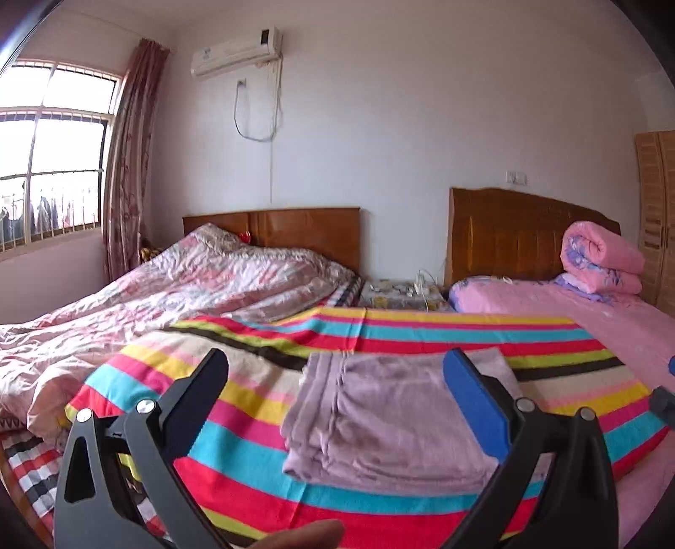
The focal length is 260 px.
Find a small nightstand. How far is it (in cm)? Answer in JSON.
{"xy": [396, 295], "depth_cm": 146.7}
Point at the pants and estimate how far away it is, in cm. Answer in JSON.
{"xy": [392, 414], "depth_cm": 27.2}
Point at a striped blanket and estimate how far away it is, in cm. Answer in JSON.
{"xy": [262, 405], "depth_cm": 35.4}
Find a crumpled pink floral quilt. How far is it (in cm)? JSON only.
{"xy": [168, 295], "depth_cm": 118.2}
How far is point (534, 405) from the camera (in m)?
0.061
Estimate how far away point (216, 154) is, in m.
1.805
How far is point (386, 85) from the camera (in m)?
1.482
